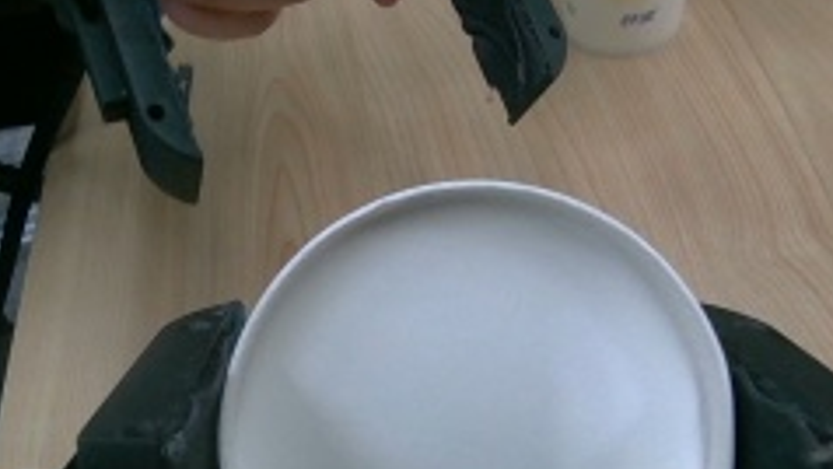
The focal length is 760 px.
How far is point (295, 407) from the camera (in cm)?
8.2
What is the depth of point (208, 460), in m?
0.078
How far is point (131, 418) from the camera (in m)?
0.071
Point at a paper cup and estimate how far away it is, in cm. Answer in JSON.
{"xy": [477, 414], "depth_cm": 8.2}
